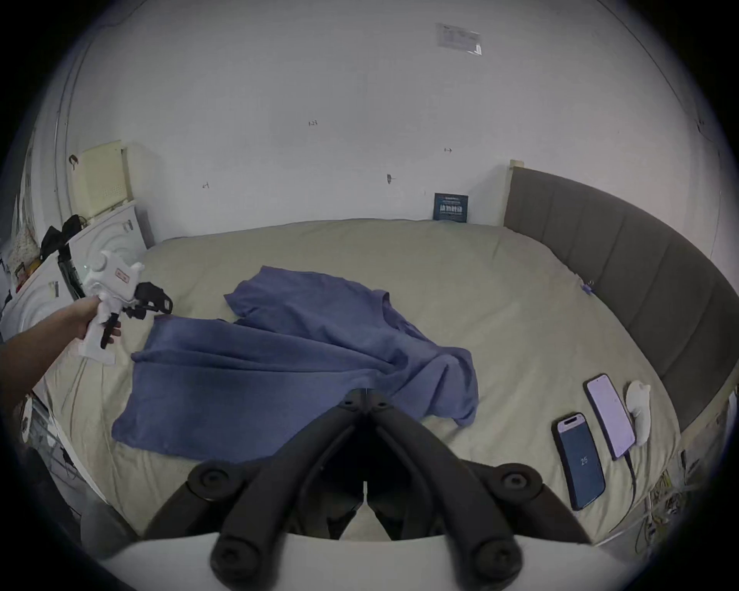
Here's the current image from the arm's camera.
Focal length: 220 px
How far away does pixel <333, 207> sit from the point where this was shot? 987 millimetres
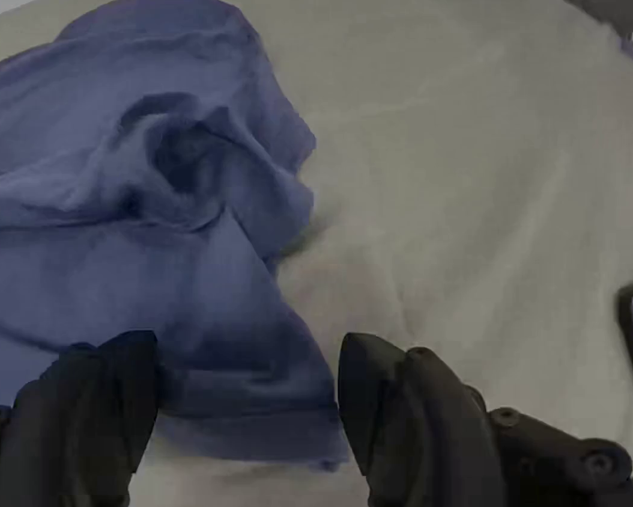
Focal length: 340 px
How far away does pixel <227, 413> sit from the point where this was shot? 145 millimetres
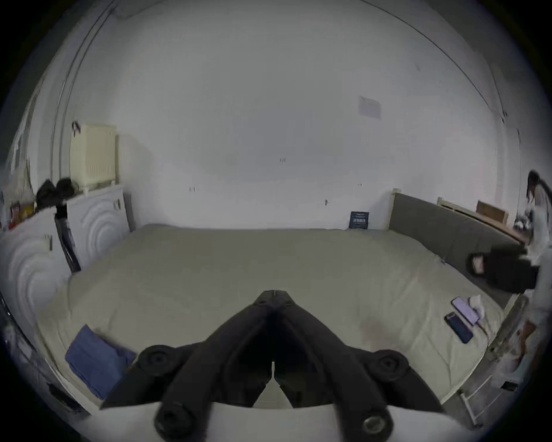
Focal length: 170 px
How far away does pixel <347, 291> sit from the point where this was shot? 535 millimetres
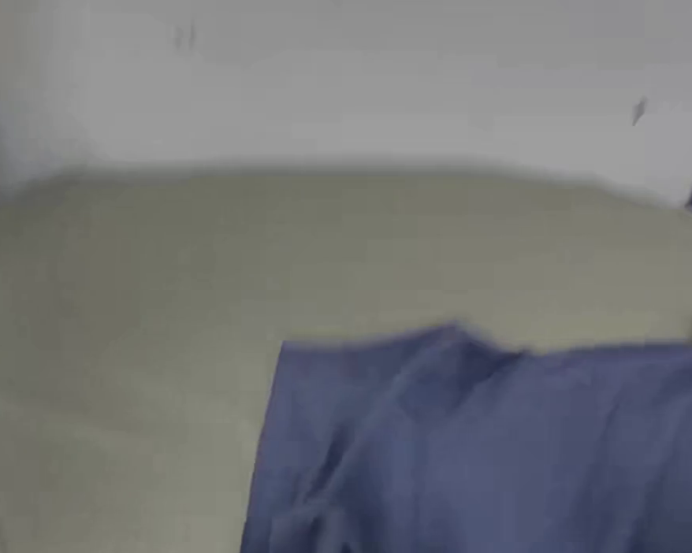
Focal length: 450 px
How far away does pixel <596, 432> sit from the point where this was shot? 280 millimetres
